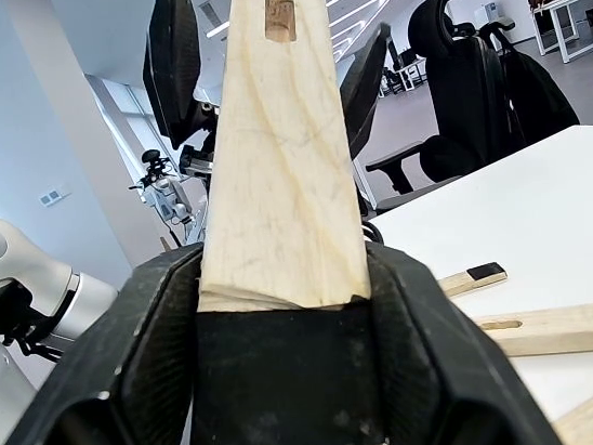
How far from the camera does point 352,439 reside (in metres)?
0.067

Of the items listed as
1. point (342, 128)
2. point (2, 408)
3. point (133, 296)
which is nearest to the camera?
point (133, 296)

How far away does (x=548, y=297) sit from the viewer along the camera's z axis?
32.7cm

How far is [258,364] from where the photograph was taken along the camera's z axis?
6.9cm

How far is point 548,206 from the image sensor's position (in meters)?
0.461

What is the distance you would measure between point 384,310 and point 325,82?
0.225 ft

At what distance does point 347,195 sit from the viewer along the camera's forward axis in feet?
0.280

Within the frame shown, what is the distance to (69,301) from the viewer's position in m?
0.287

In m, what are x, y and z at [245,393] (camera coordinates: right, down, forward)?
(-0.011, 0.036, 0.067)

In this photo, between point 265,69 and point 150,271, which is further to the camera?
point 265,69

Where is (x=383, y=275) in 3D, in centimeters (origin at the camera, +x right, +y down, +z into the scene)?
(1.9, 1.2, 7.2)

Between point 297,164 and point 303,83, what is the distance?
0.093 feet

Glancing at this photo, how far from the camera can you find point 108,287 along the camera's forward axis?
1.089 ft

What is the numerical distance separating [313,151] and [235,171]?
22 millimetres

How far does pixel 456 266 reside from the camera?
43.7cm

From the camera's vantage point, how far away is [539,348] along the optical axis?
281 mm

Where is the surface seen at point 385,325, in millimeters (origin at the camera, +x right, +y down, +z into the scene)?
(18, 21, 68)

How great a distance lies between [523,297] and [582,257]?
0.080m

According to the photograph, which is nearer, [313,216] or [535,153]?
[313,216]

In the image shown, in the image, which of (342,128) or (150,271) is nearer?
(150,271)

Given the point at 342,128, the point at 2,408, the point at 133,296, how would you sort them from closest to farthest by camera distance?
the point at 133,296, the point at 342,128, the point at 2,408
